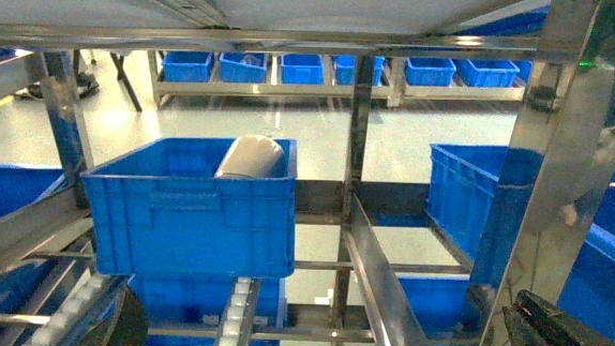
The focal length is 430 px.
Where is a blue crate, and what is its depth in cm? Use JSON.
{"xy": [168, 219], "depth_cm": 64.1}
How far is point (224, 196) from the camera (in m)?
0.63
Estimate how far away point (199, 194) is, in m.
0.62
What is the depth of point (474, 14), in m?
0.26
